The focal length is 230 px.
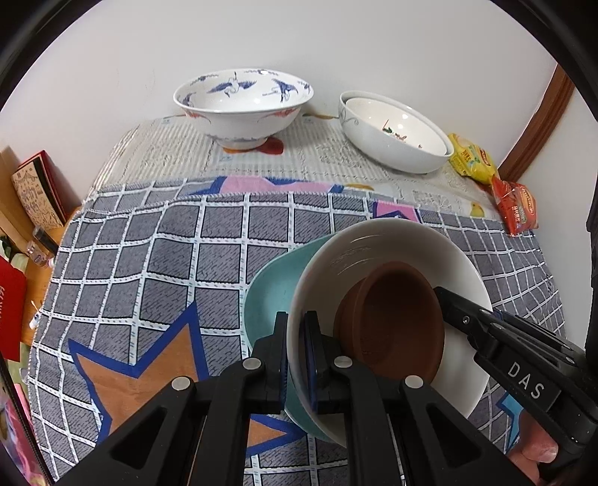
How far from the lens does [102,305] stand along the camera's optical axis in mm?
140

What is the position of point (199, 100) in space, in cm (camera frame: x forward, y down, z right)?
(25.2, -23.1, -13.8)

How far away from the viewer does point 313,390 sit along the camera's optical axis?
69mm

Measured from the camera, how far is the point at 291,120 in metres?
0.247

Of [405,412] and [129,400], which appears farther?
[129,400]

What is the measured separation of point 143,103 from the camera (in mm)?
273

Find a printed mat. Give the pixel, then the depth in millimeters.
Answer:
[310,157], 284 millimeters

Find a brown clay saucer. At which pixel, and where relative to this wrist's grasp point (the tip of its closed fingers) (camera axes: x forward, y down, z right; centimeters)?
(392, 318), offset (-1.1, -0.2, 5.6)

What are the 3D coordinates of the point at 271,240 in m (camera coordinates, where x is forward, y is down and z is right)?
(0.202, -0.017, -0.021)

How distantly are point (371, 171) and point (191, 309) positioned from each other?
0.913 feet

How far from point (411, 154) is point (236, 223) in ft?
0.746

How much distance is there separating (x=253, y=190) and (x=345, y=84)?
289 millimetres

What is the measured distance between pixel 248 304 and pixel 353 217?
0.475 feet

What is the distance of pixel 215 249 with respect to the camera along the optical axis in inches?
7.43

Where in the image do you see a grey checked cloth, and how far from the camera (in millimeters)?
(150, 262), 161 millimeters

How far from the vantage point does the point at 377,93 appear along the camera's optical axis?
0.326m

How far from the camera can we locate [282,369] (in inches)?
2.96

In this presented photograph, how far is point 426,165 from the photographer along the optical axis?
0.259m

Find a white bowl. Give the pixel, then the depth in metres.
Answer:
(378, 243), 0.125 metres

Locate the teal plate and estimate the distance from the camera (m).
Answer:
(273, 280), 0.163 m

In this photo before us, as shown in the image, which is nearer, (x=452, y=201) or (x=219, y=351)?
(x=219, y=351)

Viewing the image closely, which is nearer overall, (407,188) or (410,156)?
(410,156)
